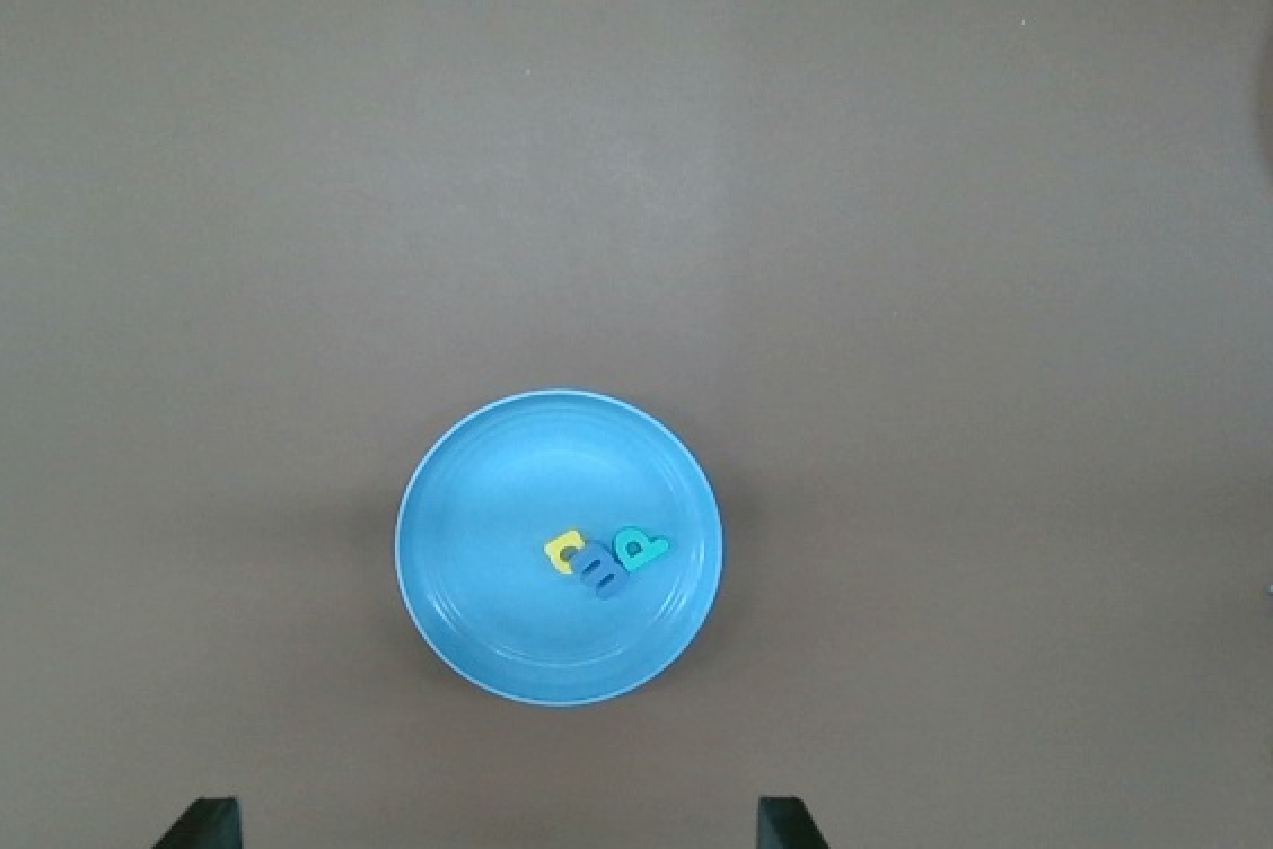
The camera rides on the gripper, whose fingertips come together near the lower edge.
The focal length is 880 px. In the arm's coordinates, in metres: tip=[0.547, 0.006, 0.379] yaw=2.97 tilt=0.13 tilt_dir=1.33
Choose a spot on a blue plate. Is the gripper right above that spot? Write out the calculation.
Blue plate: pixel (547, 464)
Spot straight below the gripper: (545, 454)
Offset right in the image ≈ 0.001 m
Offset up in the image ≈ -0.006 m
Image right, in the arm's axes = (cos(yaw), sin(yaw)) = (cos(2.97), sin(2.97)) = (-0.985, 0.171)
Image up, in the arm's axes = (-sin(yaw), cos(yaw)) = (-0.171, -0.985)
Move = offset right * image right + offset up * image up = 0.001 * (-0.985, 0.171) + (-0.006) * (-0.171, -0.985) = (0.000, 0.006) m
New position = tip + move = (0.547, 0.006) + (0.000, 0.006) = (0.547, 0.012) m
Distance to move = sqrt(0.000^2 + 0.006^2) = 0.006 m
Lined up (within 0.02 m)? 0.006 < 0.02, so yes
